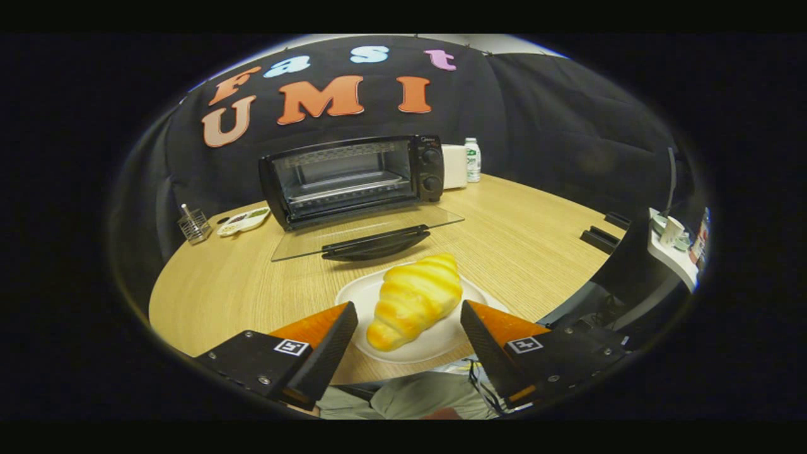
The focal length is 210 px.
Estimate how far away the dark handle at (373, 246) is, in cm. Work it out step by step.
True span ≈ 14.2 cm
Edge pixels: (322, 258), (428, 235)
Span in the image = √((428 - 322)² + (258 - 235)²) = 108 px
Distance from the camera = focal length × true span / span in the image = 210 × 14.2 / 108 = 27.6 cm
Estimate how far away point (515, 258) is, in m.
0.274
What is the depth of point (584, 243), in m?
0.285
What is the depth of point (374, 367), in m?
0.144
